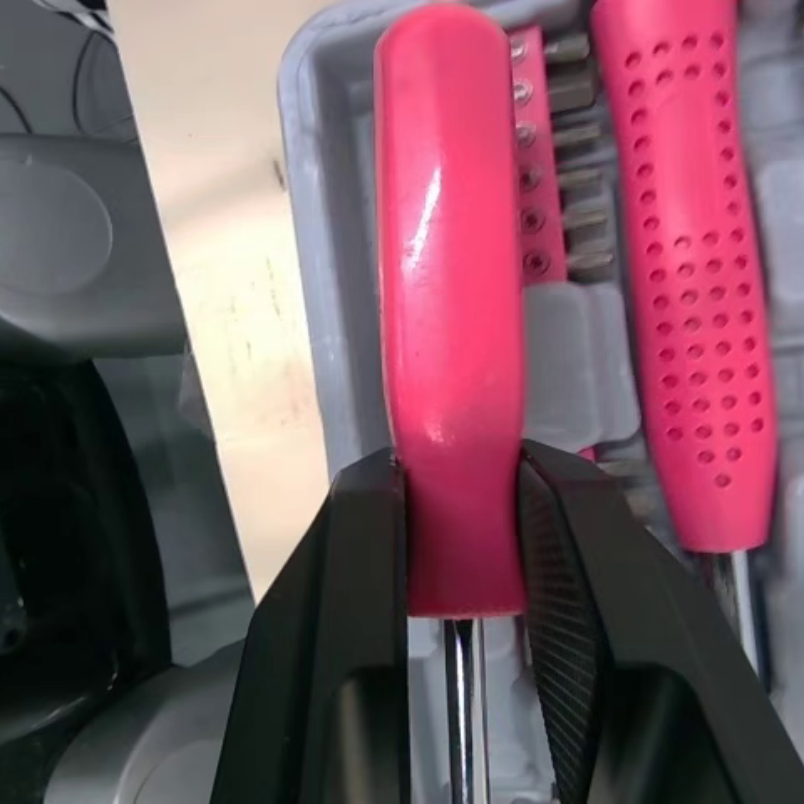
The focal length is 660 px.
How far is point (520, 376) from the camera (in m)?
0.091
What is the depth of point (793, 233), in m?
0.115
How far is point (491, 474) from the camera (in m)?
0.089
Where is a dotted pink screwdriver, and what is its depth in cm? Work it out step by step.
Location: (682, 285)
Opposite edges: (630, 280), (761, 267)
Size in the image = sqrt((761 - 630)^2 + (280 - 267)^2) = 132 px
Actual size: about 2.2 cm
Depth = focal length * actual size / size in the image = 660 * 2.2 / 132 = 11.0 cm
